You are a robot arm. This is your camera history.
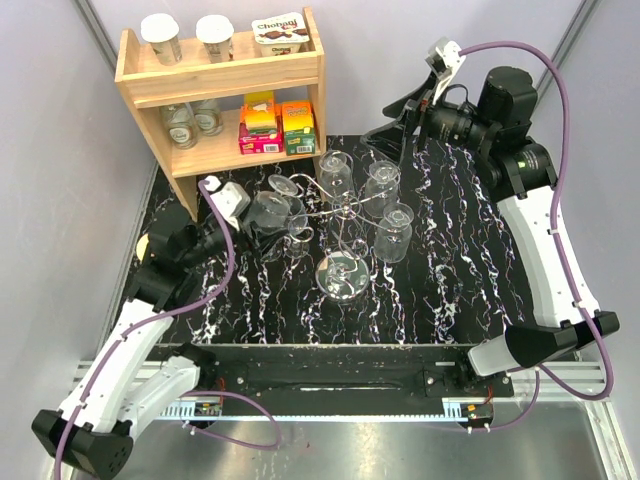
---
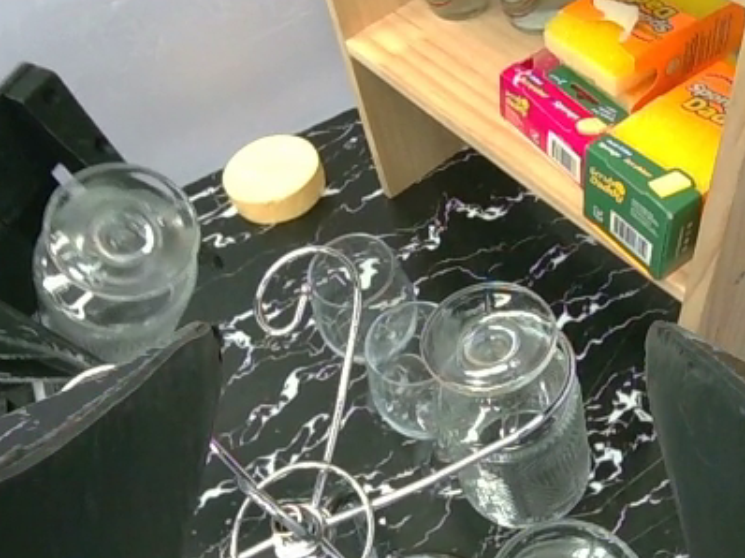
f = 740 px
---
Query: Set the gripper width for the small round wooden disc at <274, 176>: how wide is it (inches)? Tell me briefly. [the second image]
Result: Width-wise, the small round wooden disc at <274, 176> comes in at 4.2 inches.
